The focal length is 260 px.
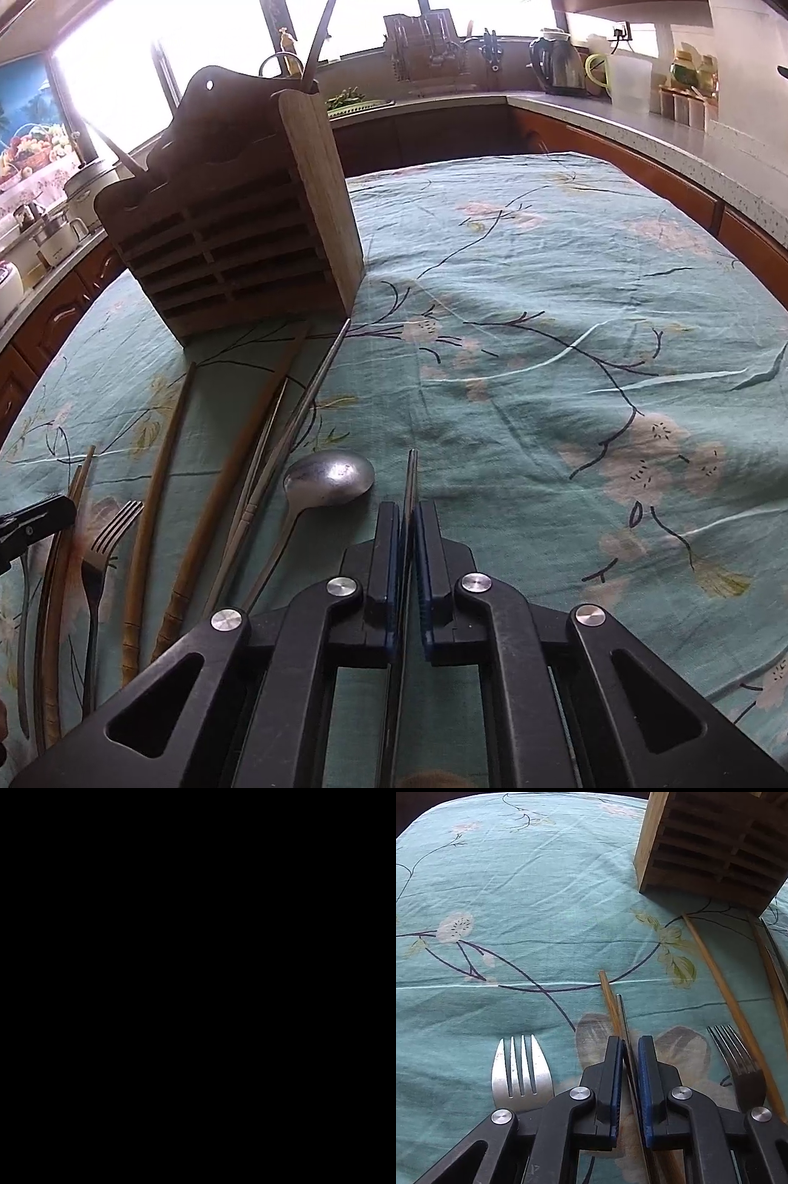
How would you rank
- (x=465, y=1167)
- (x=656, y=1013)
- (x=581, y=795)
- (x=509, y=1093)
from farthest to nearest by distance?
(x=581, y=795)
(x=656, y=1013)
(x=509, y=1093)
(x=465, y=1167)

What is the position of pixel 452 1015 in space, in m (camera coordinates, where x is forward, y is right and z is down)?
(0.142, -0.086, 0.017)

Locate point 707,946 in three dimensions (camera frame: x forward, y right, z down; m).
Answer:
(0.201, 0.097, -0.035)

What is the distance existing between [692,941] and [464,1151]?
207 mm

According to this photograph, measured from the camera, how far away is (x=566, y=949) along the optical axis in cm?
17.9

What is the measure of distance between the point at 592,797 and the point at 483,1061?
1.485 ft

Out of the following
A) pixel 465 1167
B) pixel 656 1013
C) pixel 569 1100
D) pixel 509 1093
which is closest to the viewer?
pixel 465 1167

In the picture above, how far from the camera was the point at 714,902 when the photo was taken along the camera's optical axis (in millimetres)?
238

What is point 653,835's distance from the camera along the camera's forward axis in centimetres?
18.8

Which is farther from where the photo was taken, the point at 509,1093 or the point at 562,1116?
the point at 509,1093

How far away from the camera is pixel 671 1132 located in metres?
0.065

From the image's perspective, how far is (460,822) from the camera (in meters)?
0.288

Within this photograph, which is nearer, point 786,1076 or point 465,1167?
point 465,1167

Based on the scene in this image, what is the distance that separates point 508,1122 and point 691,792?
0.739ft

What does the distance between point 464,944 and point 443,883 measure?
0.092m

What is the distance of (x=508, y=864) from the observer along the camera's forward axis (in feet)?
0.749

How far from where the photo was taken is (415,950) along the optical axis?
163 mm

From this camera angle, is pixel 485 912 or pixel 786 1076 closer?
pixel 786 1076

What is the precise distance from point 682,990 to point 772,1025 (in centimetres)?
8.2

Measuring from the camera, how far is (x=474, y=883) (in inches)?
8.21

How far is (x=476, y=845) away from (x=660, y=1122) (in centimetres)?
31.6

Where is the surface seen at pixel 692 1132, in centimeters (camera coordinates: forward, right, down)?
(5.9, 2.6, 4.0)

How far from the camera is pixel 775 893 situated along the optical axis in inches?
8.45
